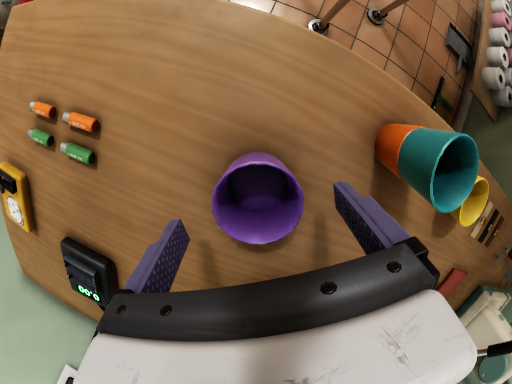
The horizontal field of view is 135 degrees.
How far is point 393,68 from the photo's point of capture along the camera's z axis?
81.3 centimetres

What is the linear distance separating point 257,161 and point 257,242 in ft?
0.220

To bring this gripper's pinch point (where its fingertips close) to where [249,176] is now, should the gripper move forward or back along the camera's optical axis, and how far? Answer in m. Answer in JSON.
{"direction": "forward", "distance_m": 0.045}

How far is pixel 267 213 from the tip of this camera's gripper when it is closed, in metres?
0.056

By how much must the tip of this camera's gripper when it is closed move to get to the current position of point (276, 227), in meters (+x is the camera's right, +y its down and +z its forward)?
(0.017, 0.015, 0.032)

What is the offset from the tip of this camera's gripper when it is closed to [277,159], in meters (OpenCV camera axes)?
(0.018, -0.043, 0.033)

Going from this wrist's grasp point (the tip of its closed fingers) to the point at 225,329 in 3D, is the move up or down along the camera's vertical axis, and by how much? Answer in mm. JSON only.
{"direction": "down", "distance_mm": 21}

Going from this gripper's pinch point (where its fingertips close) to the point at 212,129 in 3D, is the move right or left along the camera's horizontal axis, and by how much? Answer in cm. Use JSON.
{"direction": "left", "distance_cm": 3.9}

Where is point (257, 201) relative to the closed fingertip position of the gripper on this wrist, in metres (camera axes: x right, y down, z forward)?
(0.001, -0.006, 0.055)

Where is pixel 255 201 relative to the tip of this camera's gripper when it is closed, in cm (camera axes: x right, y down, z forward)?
(-0.1, -0.6, 5.5)

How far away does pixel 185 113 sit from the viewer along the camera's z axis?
0.176 metres

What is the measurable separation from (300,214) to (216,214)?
64mm

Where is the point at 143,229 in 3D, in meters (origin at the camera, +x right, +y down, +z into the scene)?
(-0.128, 0.043, 0.223)

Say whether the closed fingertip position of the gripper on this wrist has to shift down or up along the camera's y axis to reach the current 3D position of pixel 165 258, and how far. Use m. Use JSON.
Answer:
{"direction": "down", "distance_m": 0.024}

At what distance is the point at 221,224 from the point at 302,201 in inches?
2.54

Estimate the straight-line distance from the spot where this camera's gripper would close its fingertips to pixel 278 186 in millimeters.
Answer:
56

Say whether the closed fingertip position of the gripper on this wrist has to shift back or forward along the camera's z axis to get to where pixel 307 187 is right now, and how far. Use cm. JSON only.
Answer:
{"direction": "forward", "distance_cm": 5.2}

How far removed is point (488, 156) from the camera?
2.112 feet

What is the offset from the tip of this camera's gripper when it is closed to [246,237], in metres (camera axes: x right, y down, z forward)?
(-0.009, 0.022, 0.025)

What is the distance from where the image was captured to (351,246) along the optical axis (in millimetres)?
234
